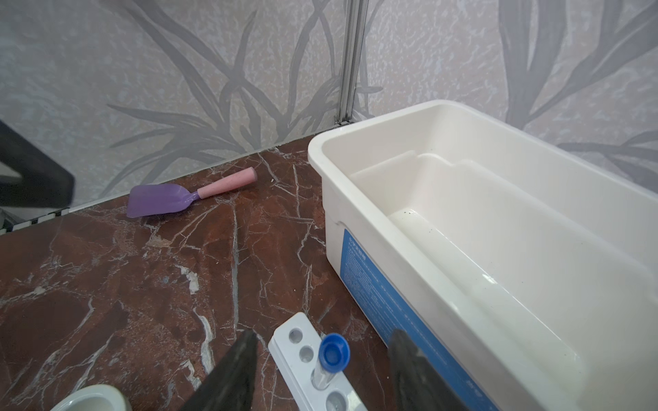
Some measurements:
Q1. How far is the white bin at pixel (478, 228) from the end effector fingertips? (Unit: inches) Format: JSON
A1. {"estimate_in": 12.7}

